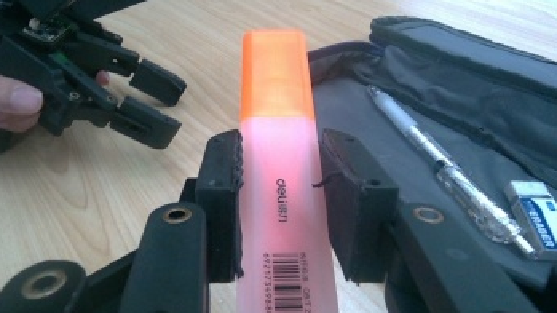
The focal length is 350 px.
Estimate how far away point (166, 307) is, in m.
0.05
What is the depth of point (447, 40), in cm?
28.4
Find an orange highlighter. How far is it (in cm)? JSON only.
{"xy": [286, 296], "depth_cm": 7.9}
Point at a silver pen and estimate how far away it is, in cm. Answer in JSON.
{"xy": [497, 225], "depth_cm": 18.4}
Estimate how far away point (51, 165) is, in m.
0.25
